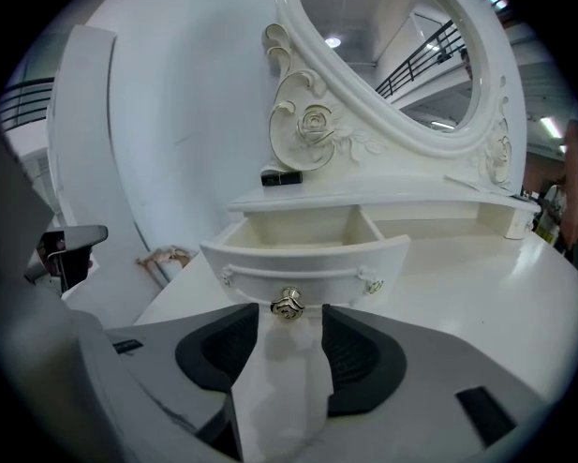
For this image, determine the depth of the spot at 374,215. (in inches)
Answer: ~10.2 inches
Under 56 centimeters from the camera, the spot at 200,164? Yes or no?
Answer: yes
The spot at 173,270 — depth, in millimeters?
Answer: ~532 millimeters
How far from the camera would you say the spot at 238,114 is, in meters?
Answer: ~0.249 meters
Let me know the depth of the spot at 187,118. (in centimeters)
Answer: ~25.8 centimeters
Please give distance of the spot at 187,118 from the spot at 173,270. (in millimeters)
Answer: ~605 millimeters
